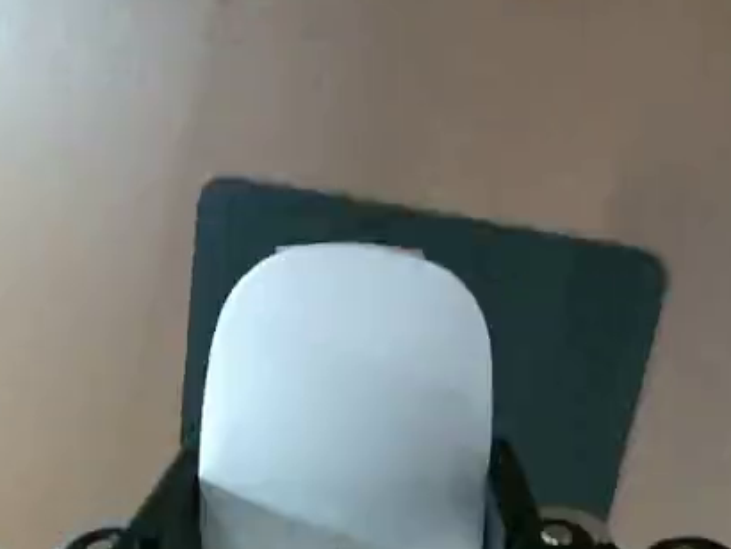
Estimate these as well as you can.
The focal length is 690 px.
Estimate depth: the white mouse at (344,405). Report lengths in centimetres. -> 12.8 centimetres.
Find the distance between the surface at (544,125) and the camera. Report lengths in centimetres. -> 21.5 centimetres.
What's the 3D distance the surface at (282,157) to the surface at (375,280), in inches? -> 4.7 inches.
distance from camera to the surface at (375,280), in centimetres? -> 12.9 centimetres.
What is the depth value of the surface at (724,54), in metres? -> 0.198 metres.
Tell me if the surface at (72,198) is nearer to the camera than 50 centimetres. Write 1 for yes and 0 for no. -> 1
